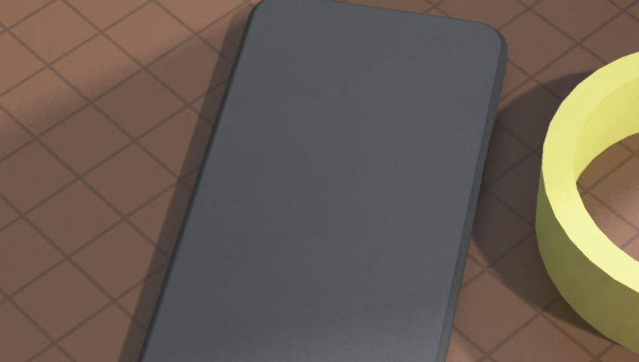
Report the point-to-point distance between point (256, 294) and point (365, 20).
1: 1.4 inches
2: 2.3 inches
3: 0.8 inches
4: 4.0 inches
4
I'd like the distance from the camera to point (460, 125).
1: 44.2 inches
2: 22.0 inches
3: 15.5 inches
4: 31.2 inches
2
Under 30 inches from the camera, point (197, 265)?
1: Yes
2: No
1
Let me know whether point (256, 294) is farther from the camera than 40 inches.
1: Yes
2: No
2
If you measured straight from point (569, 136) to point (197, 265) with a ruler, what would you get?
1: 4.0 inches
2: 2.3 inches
1
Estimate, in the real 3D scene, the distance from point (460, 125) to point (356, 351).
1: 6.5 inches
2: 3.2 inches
2
